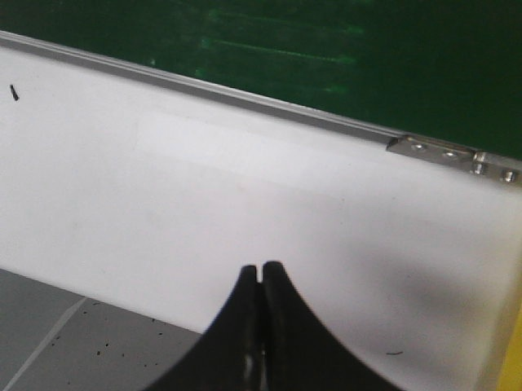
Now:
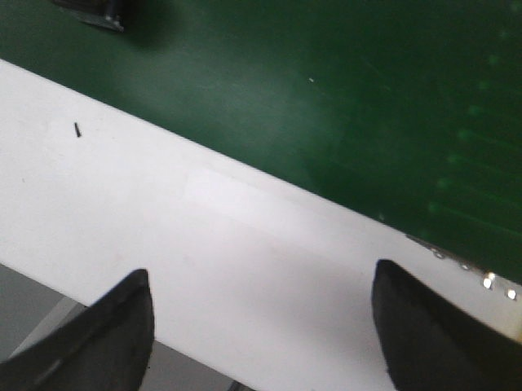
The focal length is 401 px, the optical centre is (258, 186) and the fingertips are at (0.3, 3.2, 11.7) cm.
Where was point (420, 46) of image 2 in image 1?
out of view
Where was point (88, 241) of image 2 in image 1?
[40, 212]
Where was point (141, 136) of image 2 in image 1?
[82, 87]
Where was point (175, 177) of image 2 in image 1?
[124, 126]
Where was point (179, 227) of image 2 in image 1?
[136, 181]
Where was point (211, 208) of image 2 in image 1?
[168, 154]
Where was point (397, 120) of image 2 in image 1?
out of view
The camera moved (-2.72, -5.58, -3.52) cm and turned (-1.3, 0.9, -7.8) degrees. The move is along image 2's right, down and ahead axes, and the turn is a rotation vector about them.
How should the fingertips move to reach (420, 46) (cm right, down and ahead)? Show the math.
Match in image 1: out of view, so can't triangulate
Estimated depth ≈ 23.3 cm
Right of the camera = (x − centre x) × depth / focal length = (420 − 258) × 23.3 / 401 = 9.4 cm
Down from the camera = (y − centre y) × depth / focal length = (46 − 186) × 23.3 / 401 = -8.1 cm
Offset = (right, down, depth) − fingertips = (9.4, -8.1, 23.3) − (0.3, 3.2, 11.7) = (9.1, -11.3, 11.6) cm
Would the fingertips close on that exact spot? no
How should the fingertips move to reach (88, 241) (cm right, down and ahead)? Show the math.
Match in image 1: (40, 212)
Lens distortion: small
Corrected for the turn = (40, 212) rotated by (1.3, -0.9, 7.8) degrees = (31, 173)
Disparity in y = 173 − 241 = -68 px
Pixels from centre = 173 − 186 = -13 px
Depth = (focal length × move down − pixels from centre × move ahead) / disparity = (401 × (-5.58) − (-13) × (-3.52)) / (-68) = (-2237.58 − 45.76) / (-68) = -2283.34 / (-68) = 33.6 cm
Right of the camera = (x − centre x) × depth / focal length = (88 − 258) × 33.6 / 401 = -14.2 cm
Down from the camera = (y − centre y) × depth / focal length = (241 − 186) × 33.6 / 401 = 4.6 cm
Offset = (right, down, depth) − fingertips = (-14.2, 4.6, 33.6) − (0.3, 3.2, 11.7) = (-14.5, 1.4, 21.9) cm
Would the fingertips close on that exact spot? no
